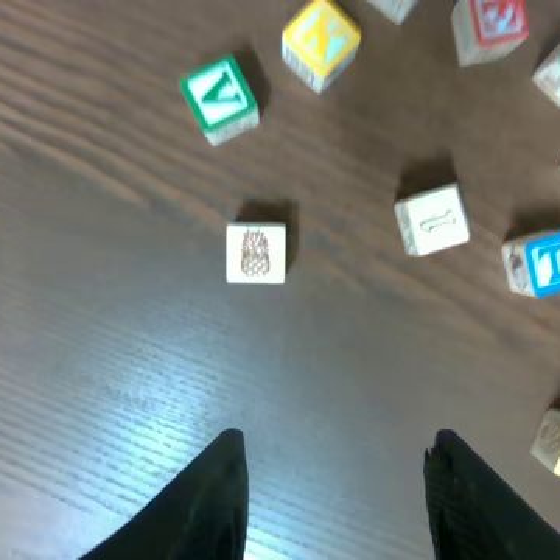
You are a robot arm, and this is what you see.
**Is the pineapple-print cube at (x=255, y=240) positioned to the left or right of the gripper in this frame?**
Left

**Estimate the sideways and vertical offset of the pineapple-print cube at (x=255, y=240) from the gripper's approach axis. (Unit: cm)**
3.9 centimeters left, 2.3 centimeters down

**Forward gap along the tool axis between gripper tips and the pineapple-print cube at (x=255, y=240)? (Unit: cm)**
Around 17.1 centimeters

